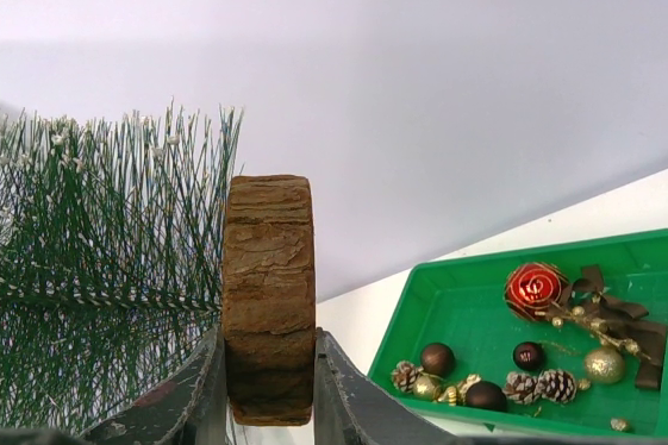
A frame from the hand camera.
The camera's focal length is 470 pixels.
- What sign is the tray at pixel column 451, row 304's horizontal offset from centre if rightward counts as positive, negative or positive?
- Positive.
- Suppose a fan blew on the gold ornament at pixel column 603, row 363 from the side that faces the centre of the picture. Which way would it get pushed, right or left?
- Right.
- In standard image coordinates, is the x value of the tray at pixel column 451, row 304 greater than half the image width?
- Yes.
- Taking x to grow rightward, would the offset dx = x_centre - x_object for the gold ornament be negative or positive?
- Negative.
